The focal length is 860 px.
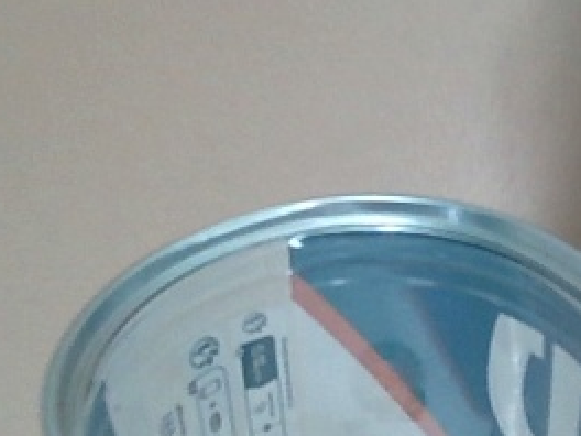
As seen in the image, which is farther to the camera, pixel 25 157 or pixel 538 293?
pixel 25 157

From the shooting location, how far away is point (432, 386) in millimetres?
152

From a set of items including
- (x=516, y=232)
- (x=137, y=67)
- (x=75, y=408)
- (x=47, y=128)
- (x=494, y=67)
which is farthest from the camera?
(x=47, y=128)

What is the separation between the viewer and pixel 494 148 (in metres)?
0.248

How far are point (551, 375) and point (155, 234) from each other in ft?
0.653

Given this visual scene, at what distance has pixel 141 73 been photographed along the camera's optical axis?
0.296m

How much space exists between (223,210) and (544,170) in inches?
4.36

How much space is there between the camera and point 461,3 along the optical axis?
0.790ft

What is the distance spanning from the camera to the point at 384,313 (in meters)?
0.150

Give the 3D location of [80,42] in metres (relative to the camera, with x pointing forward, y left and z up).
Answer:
(0.303, 0.068, 0.058)

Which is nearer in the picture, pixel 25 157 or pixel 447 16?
pixel 447 16

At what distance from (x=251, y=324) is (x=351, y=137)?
129 millimetres

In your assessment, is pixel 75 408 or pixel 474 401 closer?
pixel 75 408

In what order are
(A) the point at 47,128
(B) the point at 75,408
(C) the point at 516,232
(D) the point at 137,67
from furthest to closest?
(A) the point at 47,128
(D) the point at 137,67
(C) the point at 516,232
(B) the point at 75,408

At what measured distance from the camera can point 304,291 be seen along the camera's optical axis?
0.149 metres

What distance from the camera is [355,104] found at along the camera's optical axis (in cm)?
26.4

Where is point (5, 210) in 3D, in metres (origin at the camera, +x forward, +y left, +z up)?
(0.340, 0.104, 0.002)

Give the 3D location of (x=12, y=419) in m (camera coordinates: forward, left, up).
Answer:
(0.374, 0.114, -0.084)

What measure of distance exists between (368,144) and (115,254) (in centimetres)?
11.0

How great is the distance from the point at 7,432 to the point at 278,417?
0.256 meters

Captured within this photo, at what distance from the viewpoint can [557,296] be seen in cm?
13.1

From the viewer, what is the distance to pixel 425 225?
14.1 centimetres

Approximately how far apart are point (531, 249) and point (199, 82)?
0.174 metres
